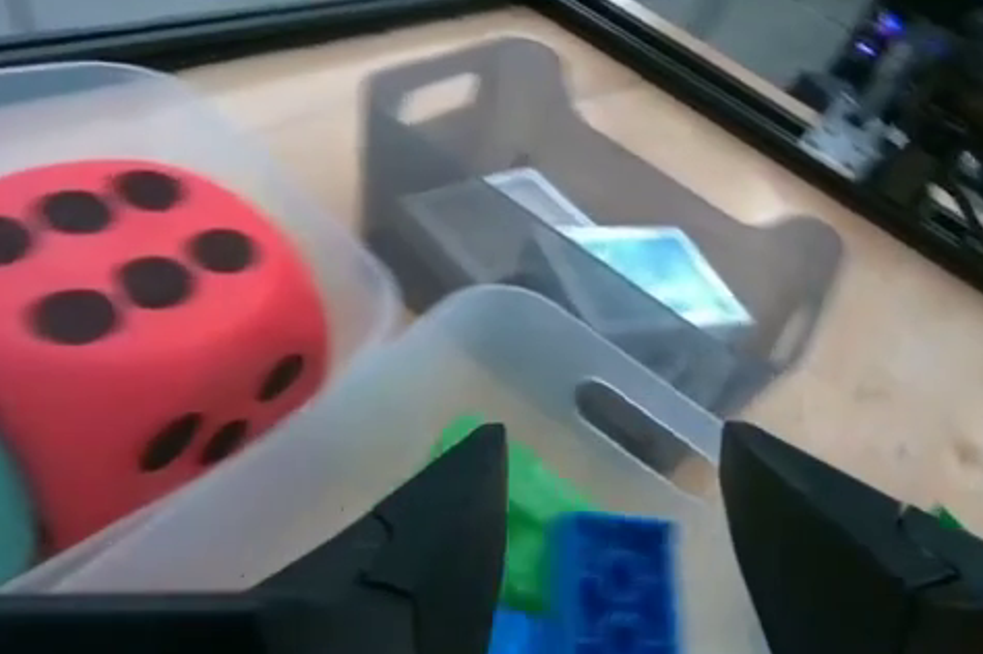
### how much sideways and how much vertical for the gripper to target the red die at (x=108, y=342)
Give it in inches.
Lining up the fingers on the red die at (x=108, y=342) means moving them 4.2 in left and 0.1 in up.

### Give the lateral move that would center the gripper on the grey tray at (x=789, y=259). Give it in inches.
The off-center distance of the grey tray at (x=789, y=259) from the gripper centerline is 4.2 in right.

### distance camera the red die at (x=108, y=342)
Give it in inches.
From where the picture was taken, the red die at (x=108, y=342) is about 5.7 in away.

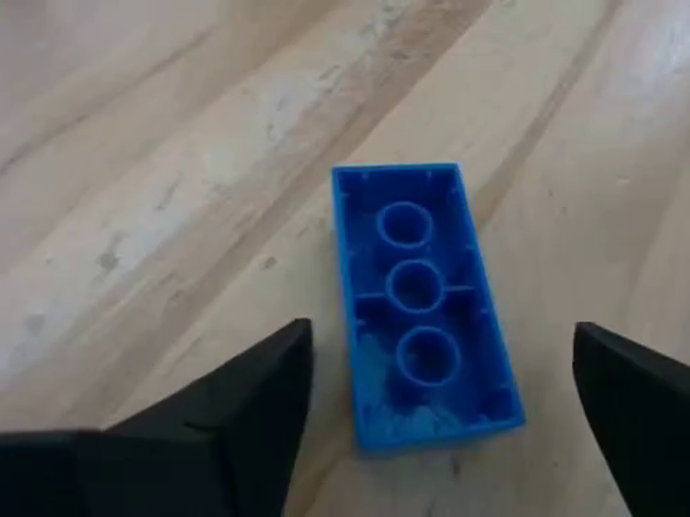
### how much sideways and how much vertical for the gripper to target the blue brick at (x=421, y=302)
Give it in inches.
Lining up the fingers on the blue brick at (x=421, y=302) means moving them 0.2 in left and 0.4 in up.

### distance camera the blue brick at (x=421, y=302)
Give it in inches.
From where the picture was taken, the blue brick at (x=421, y=302) is about 4.1 in away.

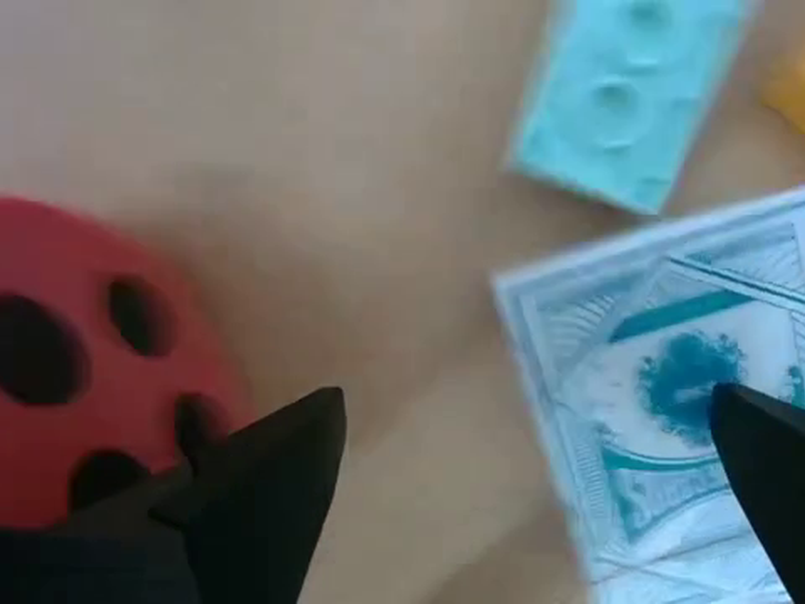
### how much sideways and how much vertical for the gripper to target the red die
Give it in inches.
Lining up the fingers on the red die means moving them 3.1 in left and 0.7 in up.

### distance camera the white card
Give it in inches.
From where the picture was taken, the white card is about 4.9 in away.

